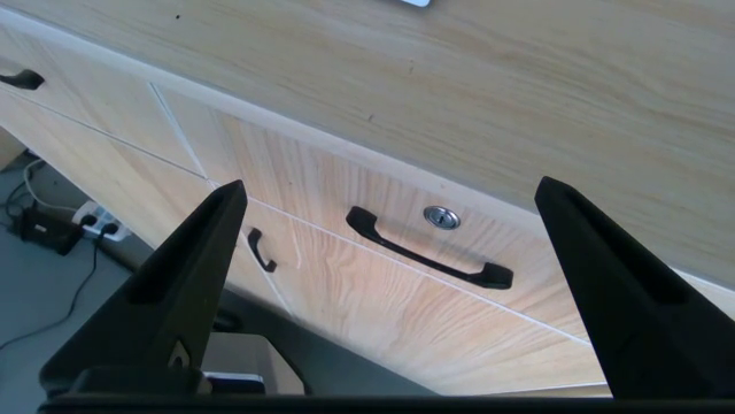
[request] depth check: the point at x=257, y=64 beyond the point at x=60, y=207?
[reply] No
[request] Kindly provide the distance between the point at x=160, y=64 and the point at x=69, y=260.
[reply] 1.077 meters
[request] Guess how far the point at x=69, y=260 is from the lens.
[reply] 1.044 meters
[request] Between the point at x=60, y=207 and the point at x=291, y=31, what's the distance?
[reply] 1.159 meters
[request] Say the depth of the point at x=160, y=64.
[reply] 0.260 meters
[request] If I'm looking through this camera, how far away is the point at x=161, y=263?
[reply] 0.083 meters
